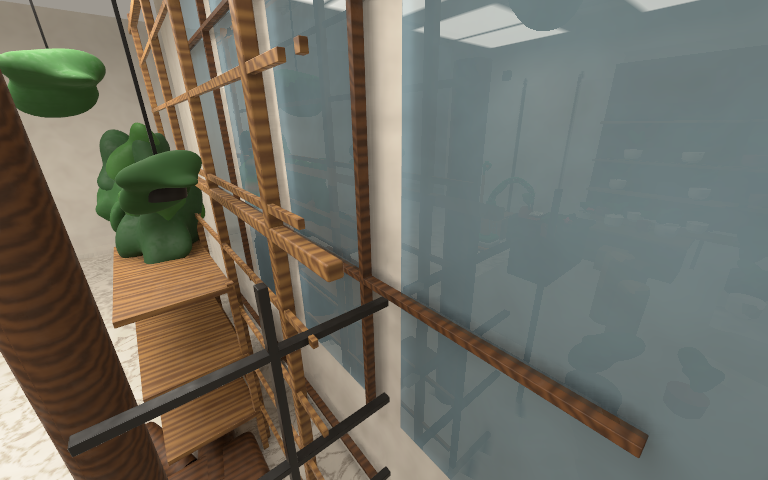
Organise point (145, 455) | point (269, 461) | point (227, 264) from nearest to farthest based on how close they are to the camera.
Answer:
1. point (145, 455)
2. point (227, 264)
3. point (269, 461)

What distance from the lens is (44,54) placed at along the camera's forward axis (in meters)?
2.092

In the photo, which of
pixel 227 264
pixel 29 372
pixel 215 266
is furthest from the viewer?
pixel 215 266

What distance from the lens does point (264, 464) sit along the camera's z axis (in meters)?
2.090

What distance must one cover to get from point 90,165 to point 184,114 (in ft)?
9.425

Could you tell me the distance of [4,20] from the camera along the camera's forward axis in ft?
14.642

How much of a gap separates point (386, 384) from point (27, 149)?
1555mm

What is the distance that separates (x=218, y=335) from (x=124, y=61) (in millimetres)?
6004

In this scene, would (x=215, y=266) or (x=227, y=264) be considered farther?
(x=215, y=266)

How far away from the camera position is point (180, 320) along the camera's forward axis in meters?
2.336

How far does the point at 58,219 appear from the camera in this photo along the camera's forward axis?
2.847ft

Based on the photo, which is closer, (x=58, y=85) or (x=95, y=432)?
(x=95, y=432)

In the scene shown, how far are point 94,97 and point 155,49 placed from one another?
3.127 feet

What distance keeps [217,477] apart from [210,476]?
52 millimetres

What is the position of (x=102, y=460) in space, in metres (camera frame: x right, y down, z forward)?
(-0.941, 0.737, 1.023)

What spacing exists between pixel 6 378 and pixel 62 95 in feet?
9.304

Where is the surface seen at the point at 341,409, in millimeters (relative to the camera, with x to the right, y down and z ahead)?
(-300, 1197, 2161)

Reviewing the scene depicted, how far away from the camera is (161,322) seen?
2317mm

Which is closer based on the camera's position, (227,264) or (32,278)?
(32,278)

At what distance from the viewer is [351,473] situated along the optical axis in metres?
2.124

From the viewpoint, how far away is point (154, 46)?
2028 mm

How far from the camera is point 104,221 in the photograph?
5754mm

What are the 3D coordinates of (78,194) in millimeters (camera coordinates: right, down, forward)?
(-5426, -808, 5435)
